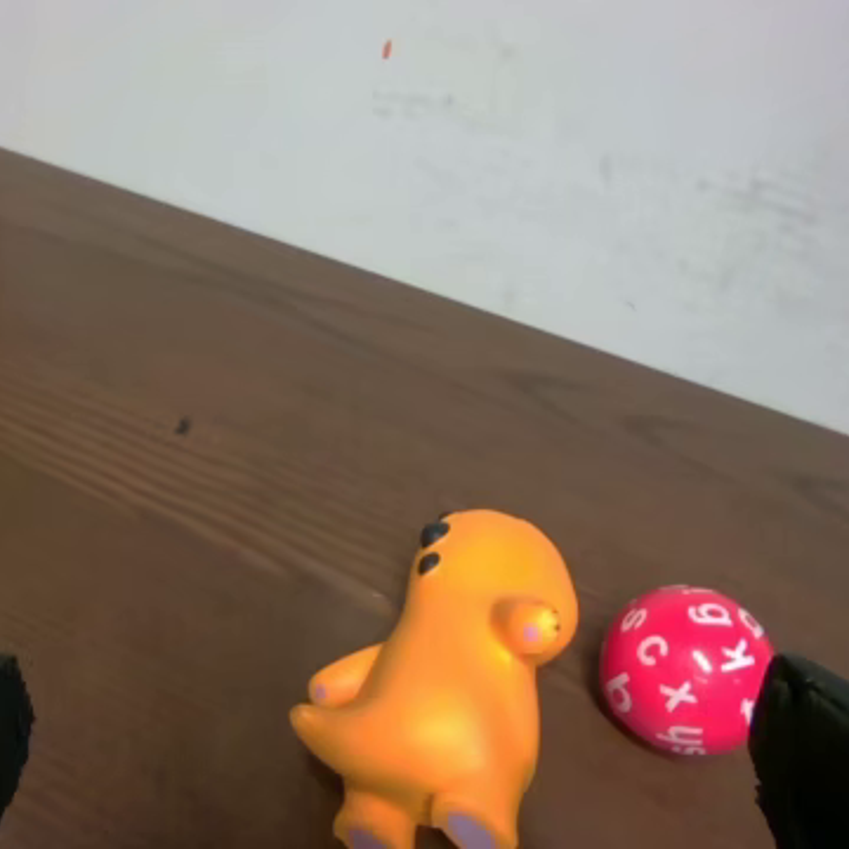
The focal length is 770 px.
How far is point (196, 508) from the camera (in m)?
0.362
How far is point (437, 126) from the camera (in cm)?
56.2
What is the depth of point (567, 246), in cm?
57.5
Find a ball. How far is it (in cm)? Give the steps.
Position in the image: (689, 652)
Opposite edges: (658, 745), (707, 590)
Apparent span = √((707 - 658)² + (745 - 590)²) = 163 px
Actual span ≈ 6.2 cm
Distance from the camera = focal length × actual span / apparent span = 770 × 6.2 / 163 = 29.3 cm
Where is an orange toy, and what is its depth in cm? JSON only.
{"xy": [423, 718], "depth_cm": 22.1}
